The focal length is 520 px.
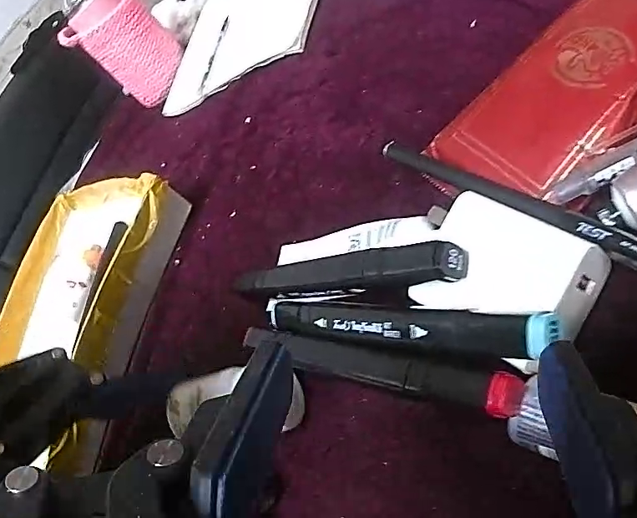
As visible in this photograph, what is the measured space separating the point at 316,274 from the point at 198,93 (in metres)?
0.32

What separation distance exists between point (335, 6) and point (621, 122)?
1.030ft

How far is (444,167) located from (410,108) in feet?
0.27

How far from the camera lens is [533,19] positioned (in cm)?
25.5

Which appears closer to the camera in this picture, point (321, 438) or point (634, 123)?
point (634, 123)

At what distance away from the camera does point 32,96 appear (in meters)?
1.26

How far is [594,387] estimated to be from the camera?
88 millimetres

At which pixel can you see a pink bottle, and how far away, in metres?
(123,43), 0.473 metres

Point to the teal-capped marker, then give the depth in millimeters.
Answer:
(407, 327), 165 millimeters

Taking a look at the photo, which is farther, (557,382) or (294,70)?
(294,70)

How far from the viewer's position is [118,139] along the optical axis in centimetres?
56.2

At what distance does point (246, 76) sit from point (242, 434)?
0.40 meters

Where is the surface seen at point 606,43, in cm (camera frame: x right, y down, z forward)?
(12.3, -9.4, 18.3)

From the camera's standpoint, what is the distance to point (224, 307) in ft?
0.94

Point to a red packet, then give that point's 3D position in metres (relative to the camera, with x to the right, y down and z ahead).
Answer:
(583, 84), at (0.107, -0.072, 0.182)

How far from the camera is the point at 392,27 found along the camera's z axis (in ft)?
1.10

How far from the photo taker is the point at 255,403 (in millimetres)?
98

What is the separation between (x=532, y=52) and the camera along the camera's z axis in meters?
0.21

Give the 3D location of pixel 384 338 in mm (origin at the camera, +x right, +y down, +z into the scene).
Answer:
(22, 27, 174)

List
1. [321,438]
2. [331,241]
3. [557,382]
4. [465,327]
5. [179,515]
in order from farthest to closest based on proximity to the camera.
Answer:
[331,241] → [321,438] → [465,327] → [557,382] → [179,515]

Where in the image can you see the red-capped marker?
[407,373]
